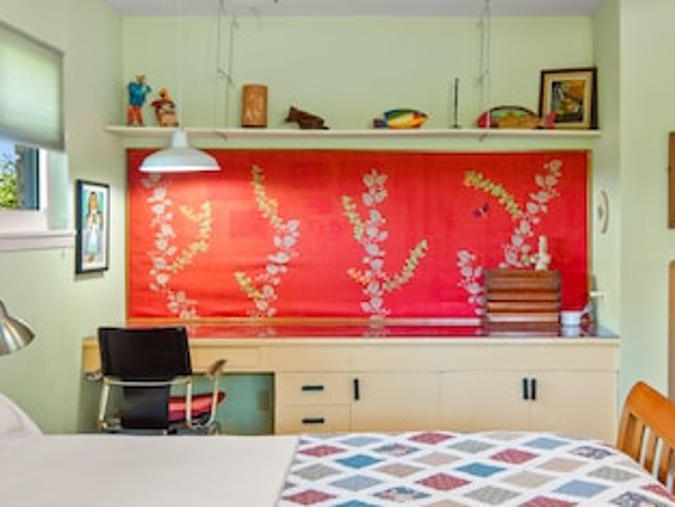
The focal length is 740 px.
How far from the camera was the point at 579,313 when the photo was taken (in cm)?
346

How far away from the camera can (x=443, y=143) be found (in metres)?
3.85

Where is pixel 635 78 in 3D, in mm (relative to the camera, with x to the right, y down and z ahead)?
(1381, -809, 3257)

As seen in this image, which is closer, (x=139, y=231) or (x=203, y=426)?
(x=203, y=426)

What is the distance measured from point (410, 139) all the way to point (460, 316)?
3.19 ft

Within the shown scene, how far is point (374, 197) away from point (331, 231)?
293 millimetres

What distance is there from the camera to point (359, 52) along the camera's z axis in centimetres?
389

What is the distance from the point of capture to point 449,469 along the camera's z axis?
6.09 feet

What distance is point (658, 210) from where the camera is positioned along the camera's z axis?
3.28 meters

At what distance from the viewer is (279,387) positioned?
347 centimetres

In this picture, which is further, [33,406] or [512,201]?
[512,201]

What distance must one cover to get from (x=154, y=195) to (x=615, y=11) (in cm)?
251

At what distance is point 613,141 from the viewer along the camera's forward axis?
3.38 meters

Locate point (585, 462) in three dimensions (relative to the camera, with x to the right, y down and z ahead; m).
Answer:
(0.64, 0.53, 1.85)

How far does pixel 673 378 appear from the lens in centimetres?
323

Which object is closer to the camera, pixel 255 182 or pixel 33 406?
pixel 33 406

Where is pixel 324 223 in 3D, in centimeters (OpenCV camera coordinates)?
(-6, -16, 394)

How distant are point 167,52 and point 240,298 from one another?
136cm

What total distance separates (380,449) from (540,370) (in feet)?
5.03

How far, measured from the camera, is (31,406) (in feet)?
10.4

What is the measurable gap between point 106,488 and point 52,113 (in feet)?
6.66
